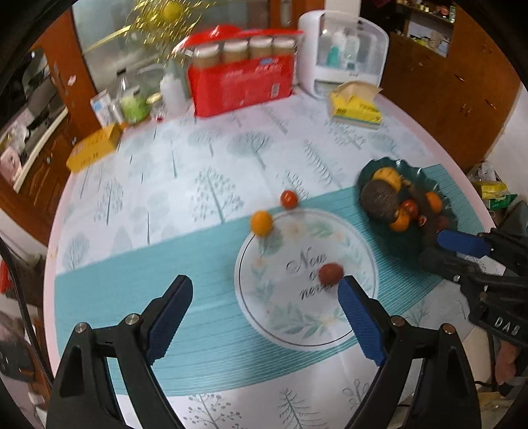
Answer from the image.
Would the left arm have the shorter reach to the yellow box at [98, 145], if arms stood at the photo's left and right edges?
Yes
If I flick the white container at [171, 88] sideways toward whichever left-or-right border of the image is farthest, does it go right or left?
Right
If you subtract the horizontal image position of the small orange fruit at [261, 222] from that of the red tomato at [409, 206], measured from the left edge, is the result positive?
Yes
